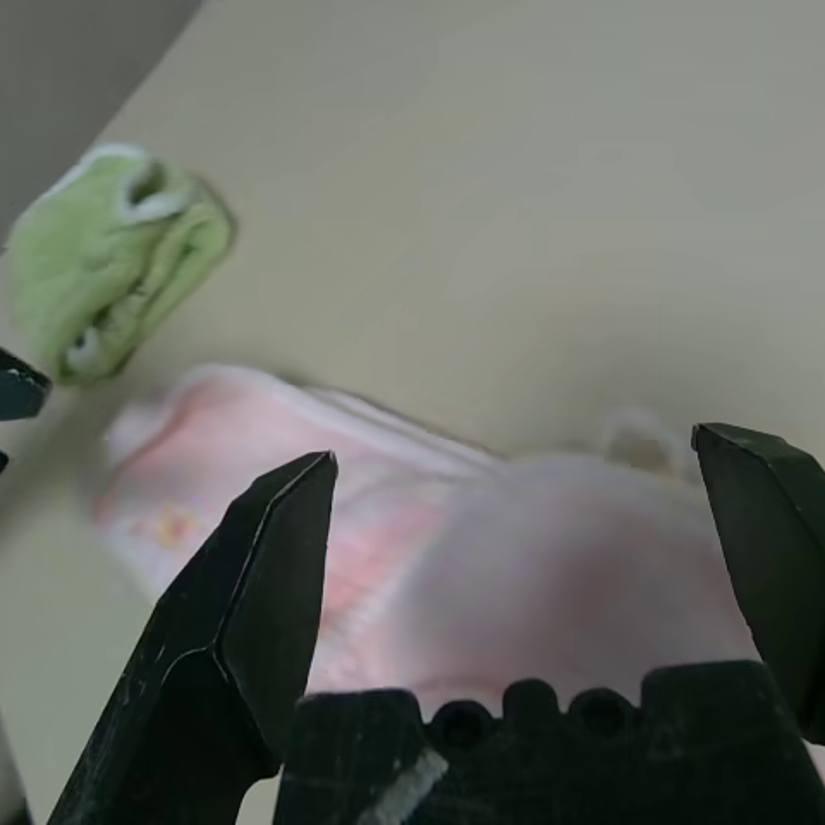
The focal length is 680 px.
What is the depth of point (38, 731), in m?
0.29
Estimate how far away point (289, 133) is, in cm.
48.5
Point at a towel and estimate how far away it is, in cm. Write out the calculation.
Position in the image: (126, 232)
Opposite edges: (26, 337), (184, 172)
Span in the image = √((184 - 26)² + (337 - 172)²) = 228 px
Physical span ≈ 14.3 cm
Depth = focal length · physical span / span in the image = 680 · 14.3 / 228 = 42.6 cm
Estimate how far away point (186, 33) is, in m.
0.74
